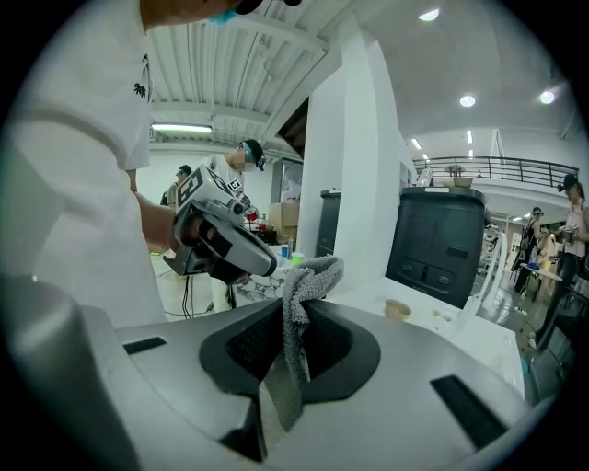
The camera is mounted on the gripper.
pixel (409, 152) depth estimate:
2154 mm.
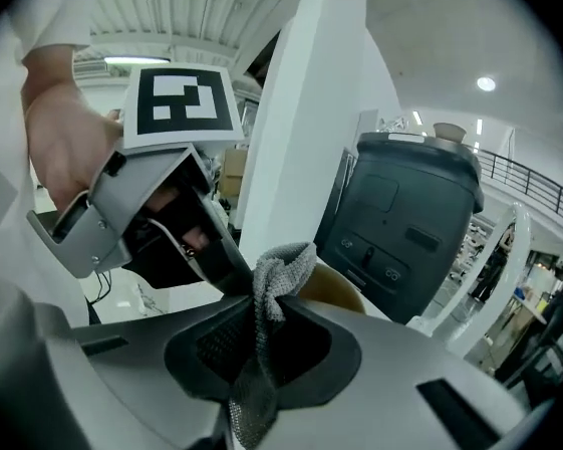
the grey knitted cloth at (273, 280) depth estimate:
79 mm.
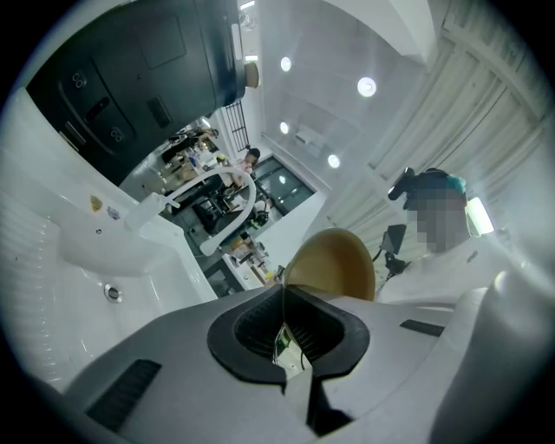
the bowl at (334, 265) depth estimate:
141 mm.
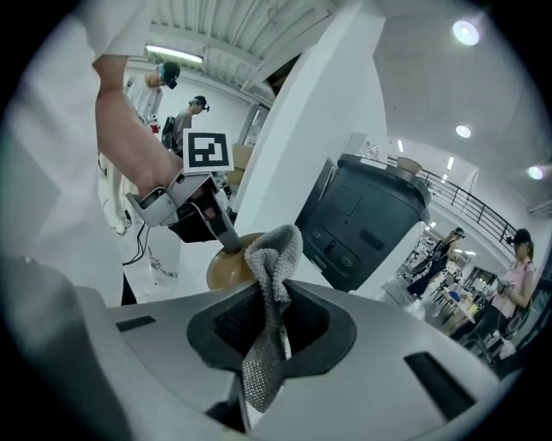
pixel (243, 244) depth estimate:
208 mm.
